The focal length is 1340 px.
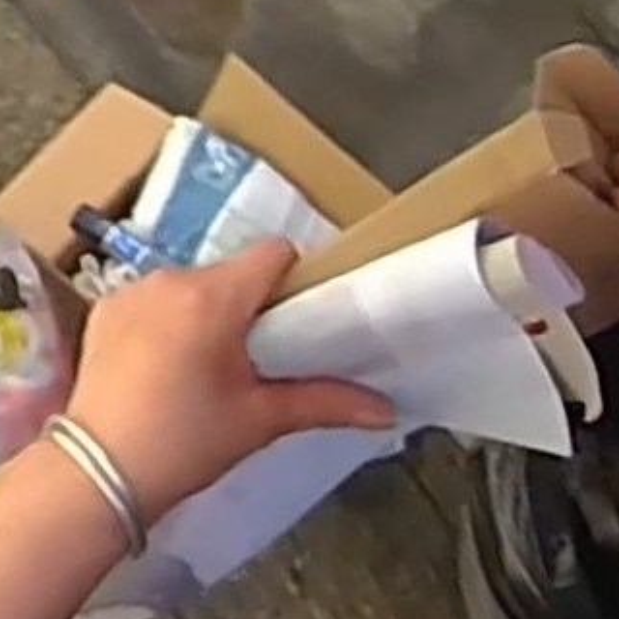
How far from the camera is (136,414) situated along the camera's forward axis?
1.583 ft

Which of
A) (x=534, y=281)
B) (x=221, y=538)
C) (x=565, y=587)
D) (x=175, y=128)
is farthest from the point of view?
(x=175, y=128)

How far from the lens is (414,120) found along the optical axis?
156.3 cm

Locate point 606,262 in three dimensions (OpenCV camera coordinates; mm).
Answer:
(112, -18, 515)

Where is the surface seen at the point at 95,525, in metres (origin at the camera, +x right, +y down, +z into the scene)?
(-0.077, 0.077, 0.475)

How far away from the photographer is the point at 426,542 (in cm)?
137.5

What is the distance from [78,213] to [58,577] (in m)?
0.865

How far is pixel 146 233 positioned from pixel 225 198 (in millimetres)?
89

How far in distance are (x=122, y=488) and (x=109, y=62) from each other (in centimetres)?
110.6

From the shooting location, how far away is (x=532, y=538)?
0.818 metres

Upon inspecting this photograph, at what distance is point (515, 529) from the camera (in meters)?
0.822

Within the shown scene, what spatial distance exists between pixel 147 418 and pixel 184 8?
112.7 cm

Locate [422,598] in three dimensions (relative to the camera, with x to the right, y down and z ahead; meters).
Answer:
(0.116, 0.297, 1.369)

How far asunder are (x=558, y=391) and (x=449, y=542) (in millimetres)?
908

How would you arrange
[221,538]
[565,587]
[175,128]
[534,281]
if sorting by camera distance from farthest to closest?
1. [175,128]
2. [565,587]
3. [221,538]
4. [534,281]

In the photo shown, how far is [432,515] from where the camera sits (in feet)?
4.521

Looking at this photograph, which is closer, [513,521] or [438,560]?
[513,521]

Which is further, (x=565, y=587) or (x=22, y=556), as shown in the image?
(x=565, y=587)

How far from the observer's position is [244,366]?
499 mm

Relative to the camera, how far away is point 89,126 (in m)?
1.404

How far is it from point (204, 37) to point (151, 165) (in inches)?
10.08

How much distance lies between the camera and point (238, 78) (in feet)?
4.318
